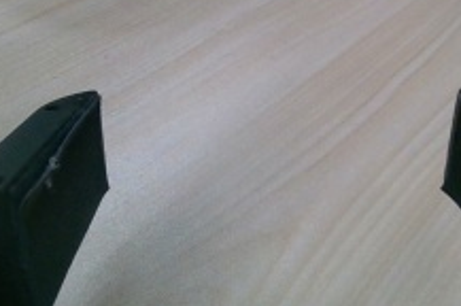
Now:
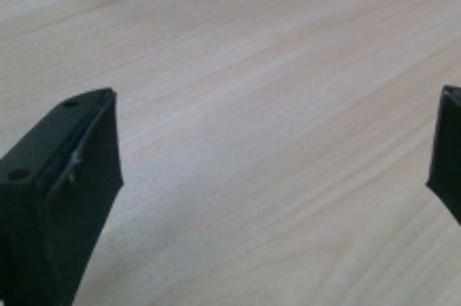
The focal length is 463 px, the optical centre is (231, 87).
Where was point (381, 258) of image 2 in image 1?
[330, 238]
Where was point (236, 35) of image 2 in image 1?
[172, 33]
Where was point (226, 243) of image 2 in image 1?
[170, 242]
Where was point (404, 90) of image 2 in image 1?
[347, 68]
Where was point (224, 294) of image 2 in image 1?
[170, 293]
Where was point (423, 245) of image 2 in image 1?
[373, 220]
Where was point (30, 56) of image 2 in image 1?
out of view
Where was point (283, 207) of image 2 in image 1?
[227, 199]
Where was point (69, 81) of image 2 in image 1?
[0, 99]
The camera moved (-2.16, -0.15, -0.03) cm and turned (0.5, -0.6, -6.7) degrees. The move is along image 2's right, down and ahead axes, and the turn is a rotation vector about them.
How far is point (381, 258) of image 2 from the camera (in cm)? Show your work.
Match in image 1: (330, 238)
Lens distortion: small
Without the rotation = (330, 238) rotated by (-0.5, 0.6, 6.7) degrees = (317, 254)
Parallax in x = 317 - 381 = -64 px
Pixels from centre = 317 - 231 = 86 px
Depth = (focal length * move right - pixels from centre * move ahead) / parallax = (463 * (-2.16) - 86 * (-0.03)) / (-64) = (-1000.08 - (-2.58)) / (-64) = -997.5 / (-64) = 15.6 cm
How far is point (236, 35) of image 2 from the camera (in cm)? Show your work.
Match in image 1: (172, 33)
Lens distortion: small
Without the rotation = (172, 33) rotated by (-0.5, 0.6, 6.7) degrees = (183, 31)
Parallax in x = 183 - 236 = -53 px
Pixels from centre = 183 - 231 = -48 px
Depth = (focal length * move right - pixels from centre * move ahead) / parallax = (463 * (-2.16) - (-48) * (-0.03)) / (-53) = (-1000.08 - 1.44) / (-53) = -1001.52 / (-53) = 18.9 cm
